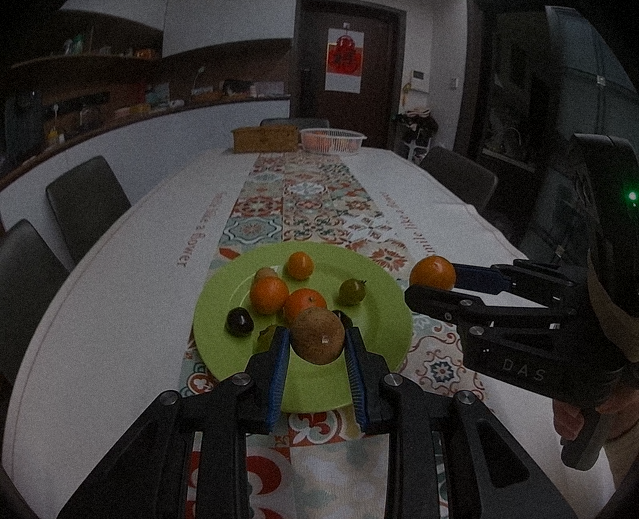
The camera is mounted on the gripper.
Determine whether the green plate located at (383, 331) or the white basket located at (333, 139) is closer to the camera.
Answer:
green plate
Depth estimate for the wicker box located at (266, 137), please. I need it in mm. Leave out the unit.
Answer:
816
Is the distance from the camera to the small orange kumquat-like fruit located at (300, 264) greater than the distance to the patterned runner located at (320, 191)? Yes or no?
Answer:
No.
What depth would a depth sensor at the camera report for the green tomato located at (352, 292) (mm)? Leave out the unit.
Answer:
251
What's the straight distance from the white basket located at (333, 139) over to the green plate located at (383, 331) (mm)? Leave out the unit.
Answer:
792
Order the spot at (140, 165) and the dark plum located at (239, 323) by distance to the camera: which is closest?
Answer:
dark plum located at (239, 323)
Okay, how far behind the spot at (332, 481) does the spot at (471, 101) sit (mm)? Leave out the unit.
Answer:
1073
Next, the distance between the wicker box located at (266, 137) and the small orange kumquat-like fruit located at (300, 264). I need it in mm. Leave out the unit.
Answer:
754
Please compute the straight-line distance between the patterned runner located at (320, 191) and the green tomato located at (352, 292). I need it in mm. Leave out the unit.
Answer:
348
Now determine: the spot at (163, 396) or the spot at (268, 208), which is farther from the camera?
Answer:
spot at (268, 208)
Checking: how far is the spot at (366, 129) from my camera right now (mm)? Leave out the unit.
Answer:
2052
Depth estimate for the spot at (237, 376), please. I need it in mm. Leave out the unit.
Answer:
80
